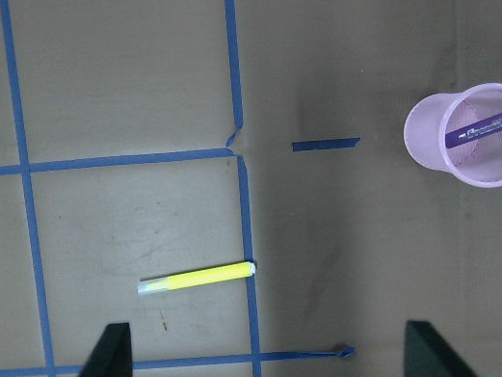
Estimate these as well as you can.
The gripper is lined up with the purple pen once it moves 22 cm right and 7 cm up.
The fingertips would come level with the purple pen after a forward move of 24 cm.
